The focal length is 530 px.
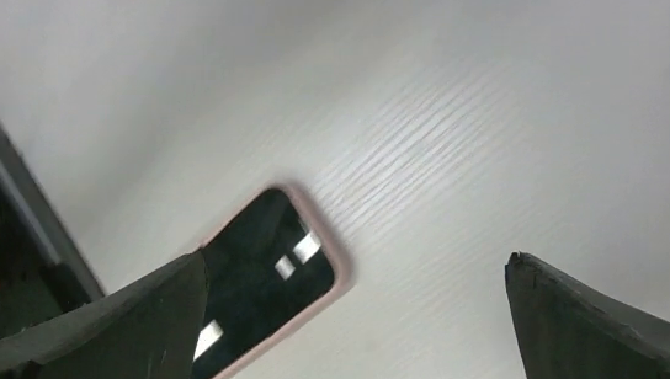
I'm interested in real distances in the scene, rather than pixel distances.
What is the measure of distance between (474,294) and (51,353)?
0.752 ft

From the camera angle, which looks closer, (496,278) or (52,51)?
(496,278)

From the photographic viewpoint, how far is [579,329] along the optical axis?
0.319 feet

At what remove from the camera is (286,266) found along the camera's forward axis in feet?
1.010

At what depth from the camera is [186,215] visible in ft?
1.143

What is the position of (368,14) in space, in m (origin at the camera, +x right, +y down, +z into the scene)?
(0.019, -0.097, 0.297)

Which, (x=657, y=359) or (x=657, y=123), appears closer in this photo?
(x=657, y=359)

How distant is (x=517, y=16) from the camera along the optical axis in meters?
0.266

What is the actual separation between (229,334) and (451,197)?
0.157 meters

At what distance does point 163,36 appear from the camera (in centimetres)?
35.4

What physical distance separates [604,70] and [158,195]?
27.5 centimetres

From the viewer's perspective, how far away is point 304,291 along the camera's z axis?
0.994ft

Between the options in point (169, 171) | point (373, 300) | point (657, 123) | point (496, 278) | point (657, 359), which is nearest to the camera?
point (657, 359)

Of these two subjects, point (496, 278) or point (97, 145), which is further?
point (97, 145)

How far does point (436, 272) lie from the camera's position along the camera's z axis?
28.4 cm

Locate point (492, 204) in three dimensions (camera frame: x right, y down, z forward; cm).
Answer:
(8.1, 0.8, 27.2)

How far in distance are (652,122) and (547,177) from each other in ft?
0.174

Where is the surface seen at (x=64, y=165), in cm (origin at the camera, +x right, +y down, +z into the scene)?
(-19.3, -1.7, 39.0)

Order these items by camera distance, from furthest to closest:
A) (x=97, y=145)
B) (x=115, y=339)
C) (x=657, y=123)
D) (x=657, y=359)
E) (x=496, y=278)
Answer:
(x=97, y=145), (x=496, y=278), (x=657, y=123), (x=115, y=339), (x=657, y=359)

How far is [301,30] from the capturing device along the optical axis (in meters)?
0.314

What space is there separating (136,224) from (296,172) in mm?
126

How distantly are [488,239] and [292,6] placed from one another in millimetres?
175

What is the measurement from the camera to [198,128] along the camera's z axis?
0.343 meters
